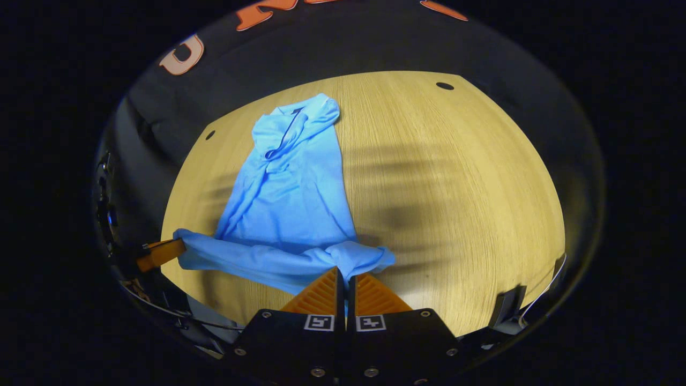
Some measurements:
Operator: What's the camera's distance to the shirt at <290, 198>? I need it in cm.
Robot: 24.4
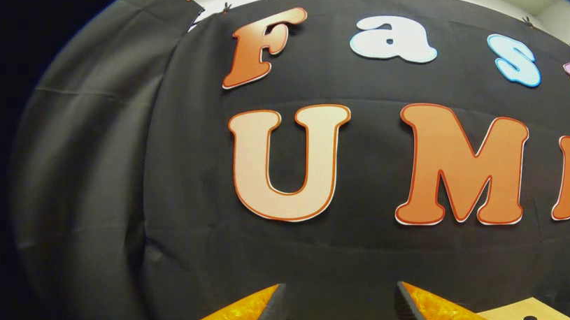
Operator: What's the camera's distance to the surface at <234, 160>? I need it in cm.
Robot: 60.2
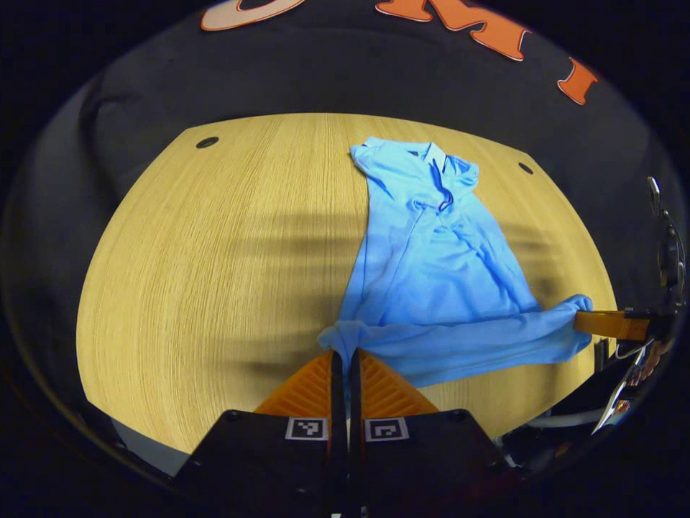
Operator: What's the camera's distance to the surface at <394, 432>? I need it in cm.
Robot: 5.8
